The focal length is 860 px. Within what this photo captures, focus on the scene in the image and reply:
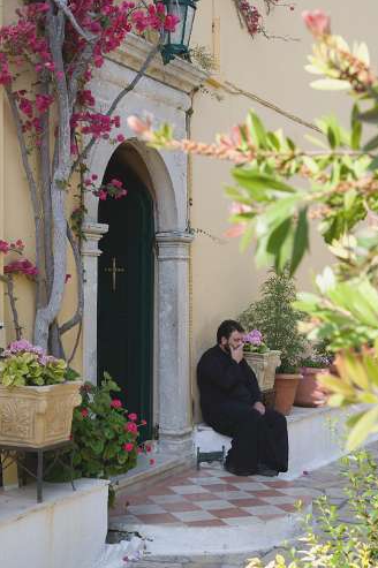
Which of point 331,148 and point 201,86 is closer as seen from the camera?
point 331,148

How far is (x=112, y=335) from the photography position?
7.26 meters

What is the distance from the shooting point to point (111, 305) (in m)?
7.22

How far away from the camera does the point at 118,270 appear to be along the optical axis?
283 inches

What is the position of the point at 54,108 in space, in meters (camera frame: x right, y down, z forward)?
(-0.85, -1.11, 5.43)

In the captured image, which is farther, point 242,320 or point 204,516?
point 242,320

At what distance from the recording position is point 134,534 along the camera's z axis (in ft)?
16.7

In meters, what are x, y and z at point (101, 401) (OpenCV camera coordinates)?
(-0.51, 0.69, 5.08)

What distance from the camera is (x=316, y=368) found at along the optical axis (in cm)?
838

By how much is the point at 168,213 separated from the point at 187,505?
2431mm

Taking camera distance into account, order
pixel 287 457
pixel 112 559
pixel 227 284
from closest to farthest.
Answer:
pixel 112 559 < pixel 287 457 < pixel 227 284

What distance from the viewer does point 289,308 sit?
25.2 ft

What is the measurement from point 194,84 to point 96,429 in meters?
3.35

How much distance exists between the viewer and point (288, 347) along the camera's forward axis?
7.73 m

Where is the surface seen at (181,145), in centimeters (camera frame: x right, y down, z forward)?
(-1, -22, 140)

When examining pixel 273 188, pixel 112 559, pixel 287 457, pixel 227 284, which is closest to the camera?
pixel 273 188

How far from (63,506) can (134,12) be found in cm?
365

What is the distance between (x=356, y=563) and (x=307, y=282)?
6.93m

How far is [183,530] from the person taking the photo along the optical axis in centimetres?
508

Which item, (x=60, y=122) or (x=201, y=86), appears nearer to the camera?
(x=60, y=122)

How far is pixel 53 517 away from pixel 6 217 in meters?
1.76

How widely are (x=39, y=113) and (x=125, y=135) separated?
3.21ft

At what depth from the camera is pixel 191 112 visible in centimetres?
720
